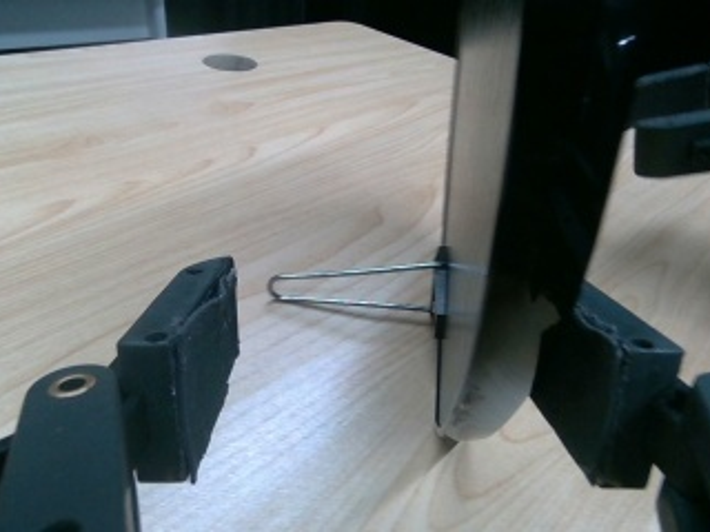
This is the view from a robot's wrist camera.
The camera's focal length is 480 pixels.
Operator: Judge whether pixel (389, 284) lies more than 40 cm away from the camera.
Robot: No
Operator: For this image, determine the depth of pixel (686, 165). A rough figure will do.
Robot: Depth: 20 cm.
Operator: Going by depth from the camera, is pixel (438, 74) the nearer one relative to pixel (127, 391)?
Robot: No
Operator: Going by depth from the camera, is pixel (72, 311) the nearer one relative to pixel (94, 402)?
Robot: No
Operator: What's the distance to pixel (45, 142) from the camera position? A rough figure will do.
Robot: It's roughly 28 cm from the lens.
